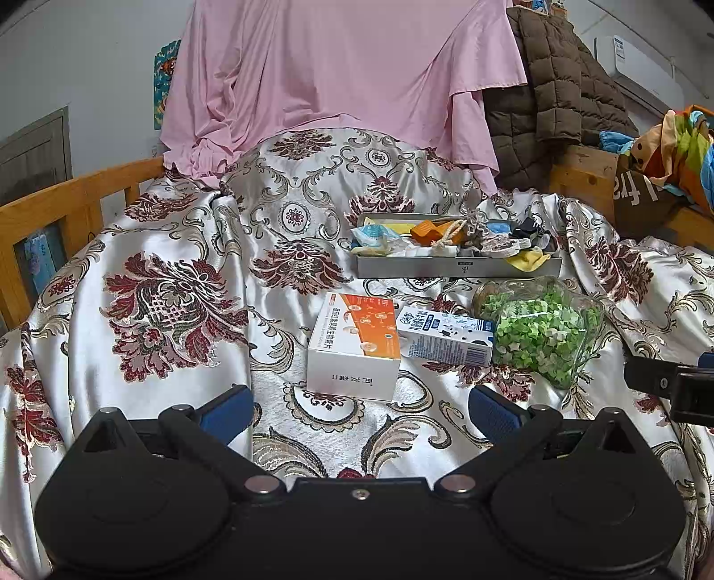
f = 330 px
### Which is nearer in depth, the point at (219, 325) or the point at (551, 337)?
The point at (219, 325)

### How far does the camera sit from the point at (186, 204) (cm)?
Approximately 48.4 centimetres

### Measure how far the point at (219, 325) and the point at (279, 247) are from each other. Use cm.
Approximately 29.3 centimetres

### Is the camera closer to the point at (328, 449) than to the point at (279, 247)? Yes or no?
Yes

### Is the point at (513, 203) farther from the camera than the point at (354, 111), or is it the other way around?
The point at (354, 111)

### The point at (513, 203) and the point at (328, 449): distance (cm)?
Approximately 82.6 centimetres

